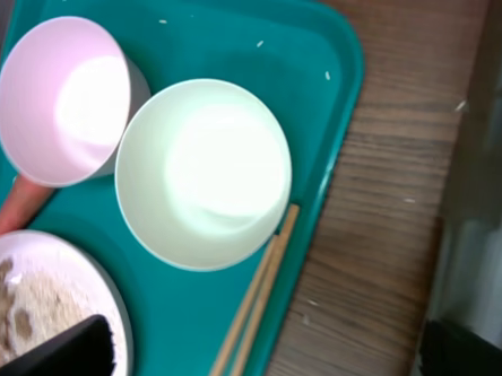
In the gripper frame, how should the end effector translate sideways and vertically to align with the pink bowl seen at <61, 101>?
172 mm to the left / 21 mm up

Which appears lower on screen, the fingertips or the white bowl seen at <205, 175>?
the fingertips

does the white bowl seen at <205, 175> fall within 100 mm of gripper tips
no

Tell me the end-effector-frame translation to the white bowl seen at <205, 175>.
47 mm to the left / 26 mm down / 187 mm forward

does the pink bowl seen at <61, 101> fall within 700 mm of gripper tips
yes

